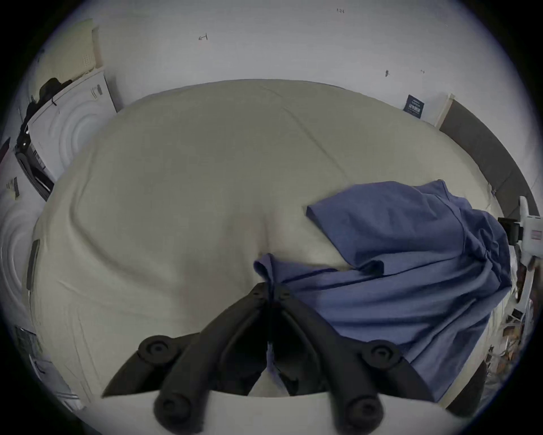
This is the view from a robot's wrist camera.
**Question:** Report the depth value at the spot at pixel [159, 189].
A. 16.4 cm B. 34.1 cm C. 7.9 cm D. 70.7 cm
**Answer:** A. 16.4 cm

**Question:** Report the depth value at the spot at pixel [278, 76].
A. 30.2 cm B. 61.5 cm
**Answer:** B. 61.5 cm

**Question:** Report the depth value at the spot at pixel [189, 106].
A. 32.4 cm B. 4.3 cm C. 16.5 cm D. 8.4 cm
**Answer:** A. 32.4 cm

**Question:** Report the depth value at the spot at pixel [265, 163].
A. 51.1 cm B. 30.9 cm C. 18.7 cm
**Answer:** C. 18.7 cm

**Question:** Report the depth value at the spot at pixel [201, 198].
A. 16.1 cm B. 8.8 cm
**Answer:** A. 16.1 cm

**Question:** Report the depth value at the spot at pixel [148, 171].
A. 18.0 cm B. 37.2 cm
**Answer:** A. 18.0 cm

